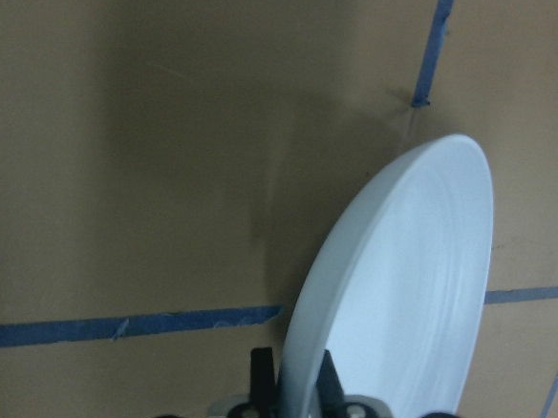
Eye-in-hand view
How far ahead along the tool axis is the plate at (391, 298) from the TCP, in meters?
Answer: 0.088 meters
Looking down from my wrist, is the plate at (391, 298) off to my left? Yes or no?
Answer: no
